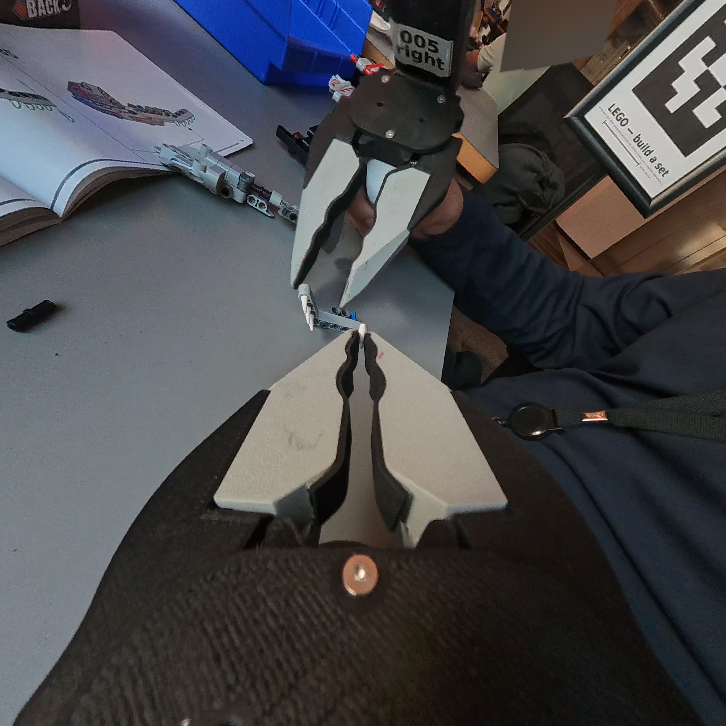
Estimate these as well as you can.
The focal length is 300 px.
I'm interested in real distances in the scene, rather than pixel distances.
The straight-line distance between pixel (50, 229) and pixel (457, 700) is twenty-two centimetres.
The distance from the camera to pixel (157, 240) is eighteen centimetres.
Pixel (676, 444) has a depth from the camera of nineteen centimetres.
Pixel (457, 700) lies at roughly four centimetres from the camera.
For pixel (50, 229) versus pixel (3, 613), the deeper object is pixel (50, 229).
